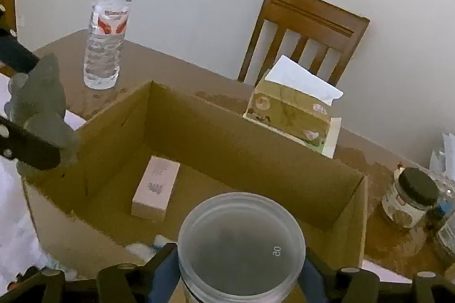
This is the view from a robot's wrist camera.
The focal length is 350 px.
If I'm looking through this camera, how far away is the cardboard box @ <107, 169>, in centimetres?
39.2 centimetres
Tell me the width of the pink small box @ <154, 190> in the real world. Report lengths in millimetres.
39 millimetres
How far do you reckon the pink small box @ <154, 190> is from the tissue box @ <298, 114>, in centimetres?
26.8 centimetres
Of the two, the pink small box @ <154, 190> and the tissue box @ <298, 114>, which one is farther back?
The tissue box
